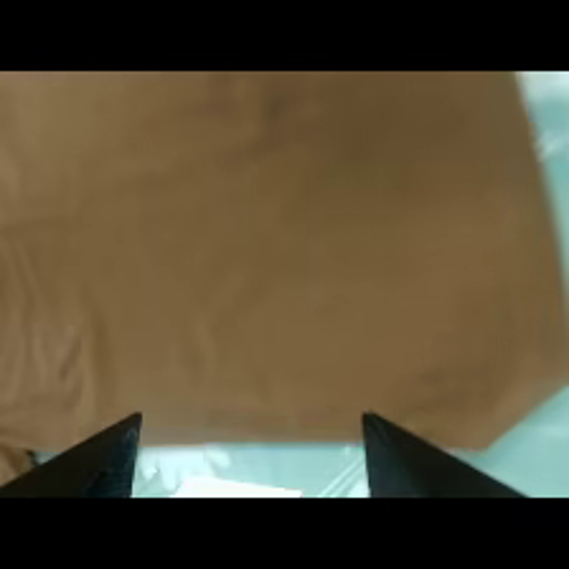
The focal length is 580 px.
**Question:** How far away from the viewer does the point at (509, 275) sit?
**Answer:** about 23.4cm

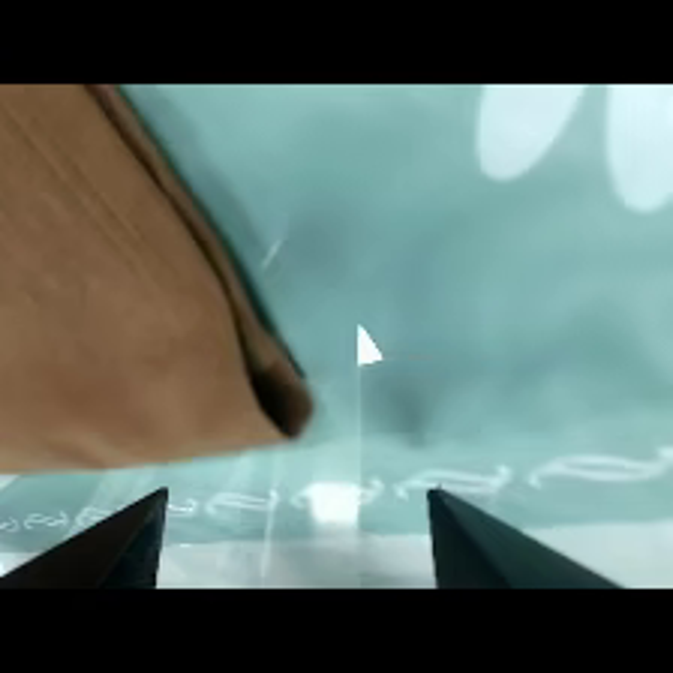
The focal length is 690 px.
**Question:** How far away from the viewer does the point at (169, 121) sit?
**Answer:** about 14.8cm

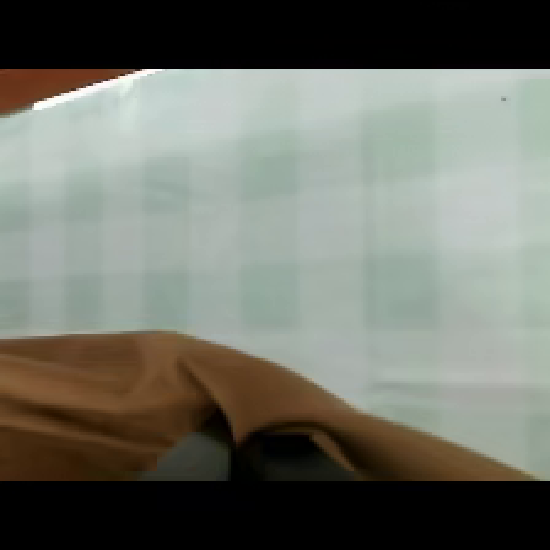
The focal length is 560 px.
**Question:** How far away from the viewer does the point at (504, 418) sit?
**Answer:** about 27.4cm

